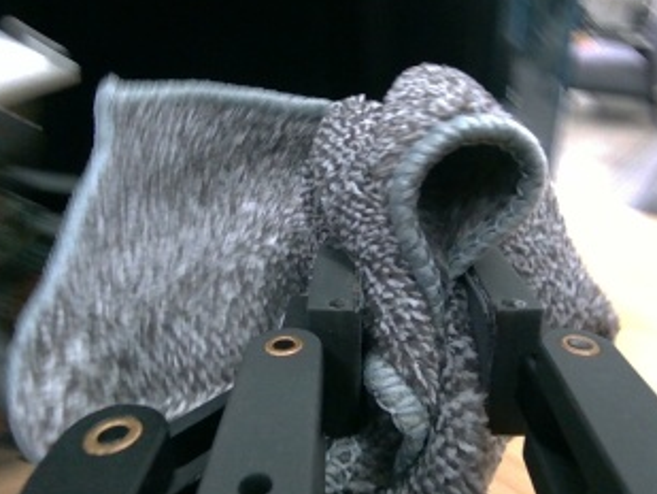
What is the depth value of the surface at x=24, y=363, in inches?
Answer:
I'd say 5.4 in.
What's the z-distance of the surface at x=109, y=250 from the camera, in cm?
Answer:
I'd estimate 16.9 cm.
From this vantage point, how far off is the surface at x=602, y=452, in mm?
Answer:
Around 48 mm.
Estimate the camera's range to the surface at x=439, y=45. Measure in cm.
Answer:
I'd say 131.3 cm.
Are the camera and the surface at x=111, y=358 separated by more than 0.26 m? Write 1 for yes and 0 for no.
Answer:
0
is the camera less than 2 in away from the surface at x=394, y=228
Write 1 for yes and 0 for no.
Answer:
0
